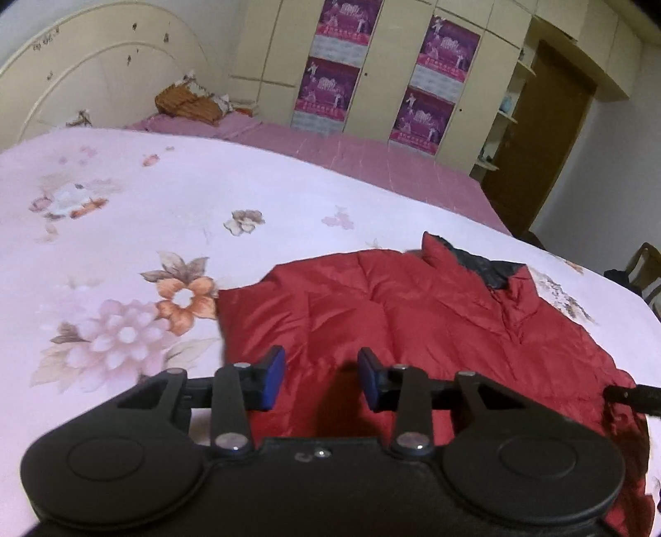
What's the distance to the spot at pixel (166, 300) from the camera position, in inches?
Roughly 8.3 in from the viewpoint.
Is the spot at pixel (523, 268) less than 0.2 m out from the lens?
no
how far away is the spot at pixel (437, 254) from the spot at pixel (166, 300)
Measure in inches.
That's roughly 10.5 in.
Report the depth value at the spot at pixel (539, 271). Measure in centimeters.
44.7 cm from the camera.
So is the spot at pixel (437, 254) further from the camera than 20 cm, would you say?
yes
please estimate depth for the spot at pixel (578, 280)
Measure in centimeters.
48.6 cm or so.
